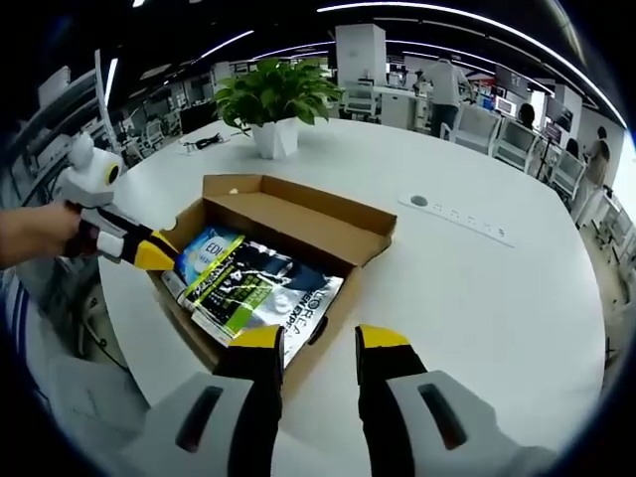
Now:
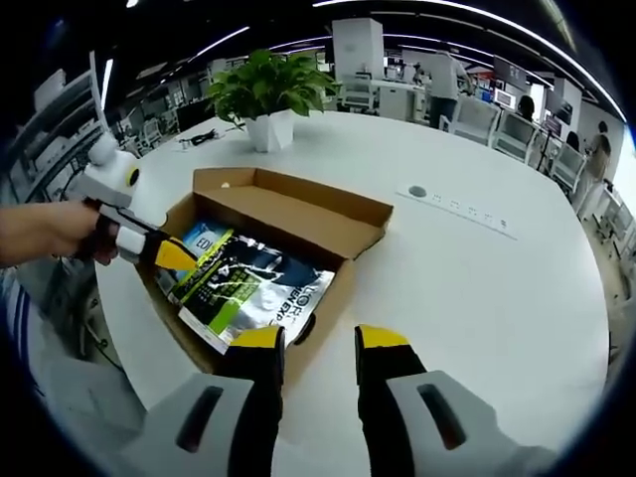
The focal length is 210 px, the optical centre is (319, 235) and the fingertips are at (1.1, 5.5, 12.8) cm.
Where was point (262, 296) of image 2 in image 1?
[275, 300]
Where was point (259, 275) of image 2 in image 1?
[271, 280]
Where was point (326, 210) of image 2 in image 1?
[332, 218]
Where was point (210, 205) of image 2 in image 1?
[219, 210]
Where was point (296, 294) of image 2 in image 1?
[307, 298]
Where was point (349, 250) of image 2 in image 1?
[357, 258]
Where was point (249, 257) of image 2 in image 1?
[261, 263]
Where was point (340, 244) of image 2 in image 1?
[348, 252]
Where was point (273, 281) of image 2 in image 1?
[285, 286]
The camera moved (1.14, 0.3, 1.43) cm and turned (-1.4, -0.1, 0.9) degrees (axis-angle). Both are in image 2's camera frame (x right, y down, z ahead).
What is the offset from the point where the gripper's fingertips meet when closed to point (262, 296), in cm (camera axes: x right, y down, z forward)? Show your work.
Same point in image 1: (275, 300)
Lens distortion: small
Corrected for the turn = (275, 300) rotated by (1.4, 0.1, -0.9) degrees = (277, 295)
Parallax in x = 277 - 262 = 15 px
Pixels from centre = 277 - 319 = -42 px
Depth = (focal length * move right - pixels from centre * move ahead) / parallax = (210 * 1.14 - (-42) * 1.43) / 15 = (239.4 - (-60.06)) / 15 = 299.46 / 15 = 20.0 cm
Right of the camera ≈ -5.7 cm
Down from the camera ≈ 6.2 cm
From the fingertips = (right, down, depth) - fingertips = (-5.7, 6.2, 20.0) - (1.1, 5.5, 12.8) = (-6.8, 0.7, 7.2) cm
Between the fingers? no
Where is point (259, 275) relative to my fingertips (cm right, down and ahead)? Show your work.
Same point in image 1: (271, 280)
Lens distortion: too large to triangulate
Depth ≈ 21.3 cm
Right of the camera ≈ -6.3 cm
Down from the camera ≈ 4.3 cm
From the fingertips = (right, down, depth) - fingertips = (-6.3, 4.3, 21.3) - (1.1, 5.5, 12.8) = (-7.4, -1.2, 8.5) cm
Between the fingers? no
